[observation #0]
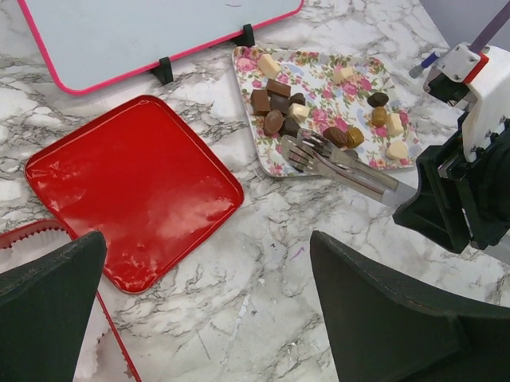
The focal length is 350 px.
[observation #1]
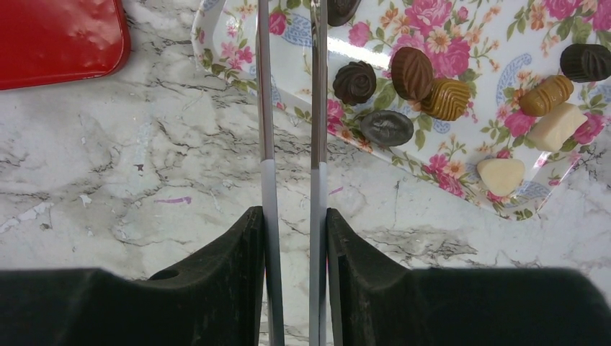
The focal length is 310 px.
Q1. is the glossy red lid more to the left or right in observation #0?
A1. left

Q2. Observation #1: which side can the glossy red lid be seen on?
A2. left

